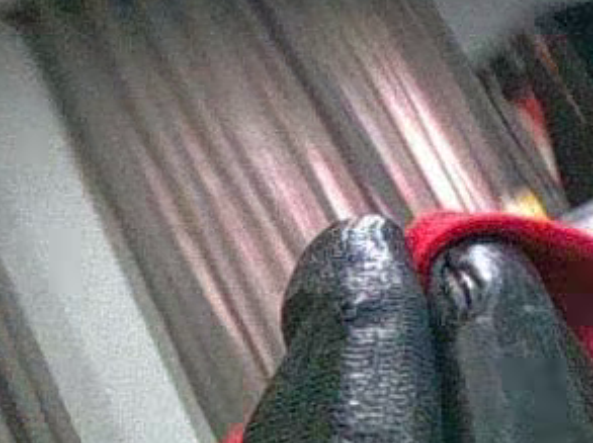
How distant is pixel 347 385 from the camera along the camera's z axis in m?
0.066

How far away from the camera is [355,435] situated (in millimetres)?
61

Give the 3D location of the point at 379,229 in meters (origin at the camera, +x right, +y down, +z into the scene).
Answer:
(0.009, 0.001, 0.091)

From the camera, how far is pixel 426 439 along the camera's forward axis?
0.204 feet

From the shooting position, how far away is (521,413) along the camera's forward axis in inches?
2.44

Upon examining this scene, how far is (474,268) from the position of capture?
8.4cm

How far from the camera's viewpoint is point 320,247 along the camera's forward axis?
3.60 inches

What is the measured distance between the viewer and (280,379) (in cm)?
7.3

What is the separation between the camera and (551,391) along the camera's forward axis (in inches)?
2.51

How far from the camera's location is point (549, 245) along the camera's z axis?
9.5 centimetres

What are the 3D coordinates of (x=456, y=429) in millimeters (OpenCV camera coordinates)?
(12, 16, 64)
